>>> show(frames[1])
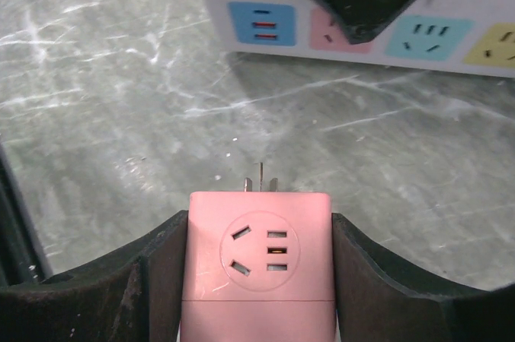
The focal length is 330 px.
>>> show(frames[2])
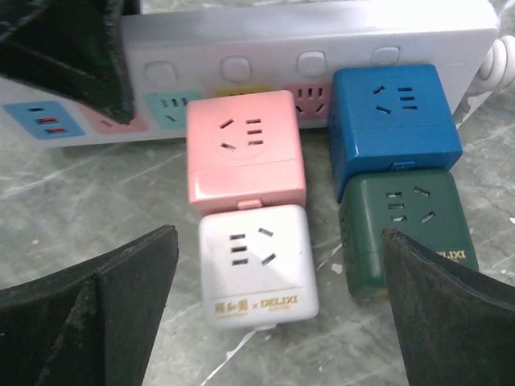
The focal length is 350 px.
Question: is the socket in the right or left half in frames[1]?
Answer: right

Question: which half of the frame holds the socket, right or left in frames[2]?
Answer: right

